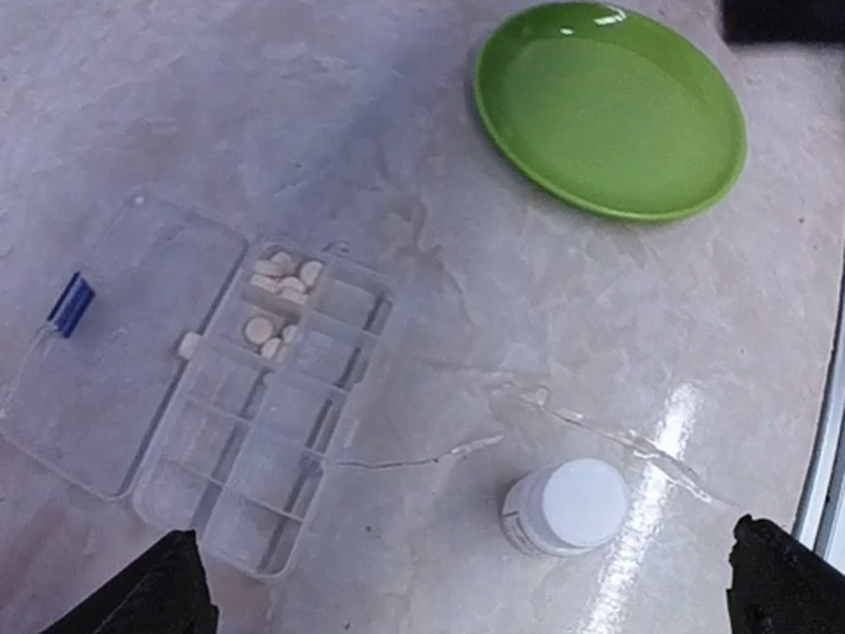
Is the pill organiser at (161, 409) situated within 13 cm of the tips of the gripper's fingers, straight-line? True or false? False.
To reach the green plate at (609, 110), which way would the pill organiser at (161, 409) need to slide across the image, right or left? Right.
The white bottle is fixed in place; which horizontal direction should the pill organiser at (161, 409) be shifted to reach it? Right.
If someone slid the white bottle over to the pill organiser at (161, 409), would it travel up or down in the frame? Up.
